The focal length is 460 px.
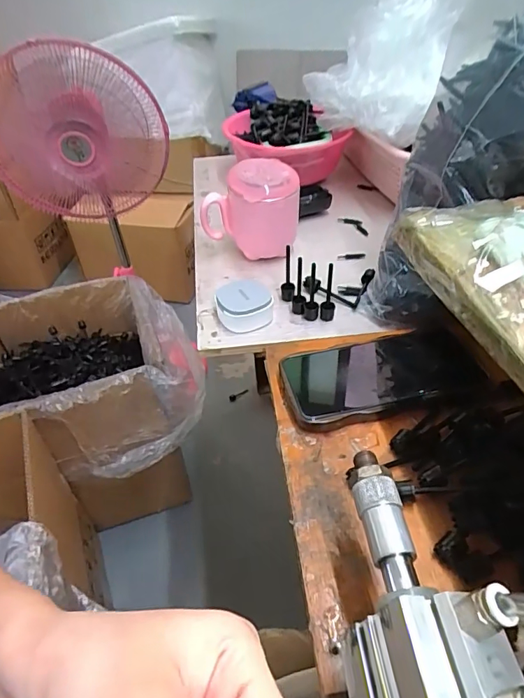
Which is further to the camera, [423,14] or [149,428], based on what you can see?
[149,428]

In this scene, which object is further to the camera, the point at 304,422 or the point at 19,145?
the point at 19,145

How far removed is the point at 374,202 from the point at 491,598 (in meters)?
0.563

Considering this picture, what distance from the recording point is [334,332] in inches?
17.85

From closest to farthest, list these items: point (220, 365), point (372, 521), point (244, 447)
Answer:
point (372, 521), point (244, 447), point (220, 365)

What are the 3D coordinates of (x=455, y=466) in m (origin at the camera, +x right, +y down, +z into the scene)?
(0.136, 0.082, 0.321)

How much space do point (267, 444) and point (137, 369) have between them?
492mm

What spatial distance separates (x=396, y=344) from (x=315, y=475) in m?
0.224

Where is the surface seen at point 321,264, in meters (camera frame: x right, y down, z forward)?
(0.072, -0.102, 0.552)

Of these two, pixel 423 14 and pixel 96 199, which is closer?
pixel 423 14

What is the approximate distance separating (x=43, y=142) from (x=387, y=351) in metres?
0.805

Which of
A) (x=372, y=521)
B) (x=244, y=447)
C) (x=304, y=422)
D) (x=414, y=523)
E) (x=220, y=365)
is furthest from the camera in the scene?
(x=220, y=365)

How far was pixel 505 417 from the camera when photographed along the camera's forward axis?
1.162 ft

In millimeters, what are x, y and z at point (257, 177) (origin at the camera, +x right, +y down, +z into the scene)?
(-5, -182, 487)

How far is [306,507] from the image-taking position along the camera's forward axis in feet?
1.037

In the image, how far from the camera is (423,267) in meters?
0.293

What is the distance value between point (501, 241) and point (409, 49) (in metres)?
0.396

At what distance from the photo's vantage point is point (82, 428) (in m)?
0.779

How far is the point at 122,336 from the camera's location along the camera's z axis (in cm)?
109.8

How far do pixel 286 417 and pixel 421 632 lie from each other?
0.208 meters

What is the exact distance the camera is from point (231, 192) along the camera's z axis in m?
0.497

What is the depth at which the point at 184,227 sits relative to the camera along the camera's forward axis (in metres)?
1.475

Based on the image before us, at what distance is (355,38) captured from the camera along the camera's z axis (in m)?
0.572
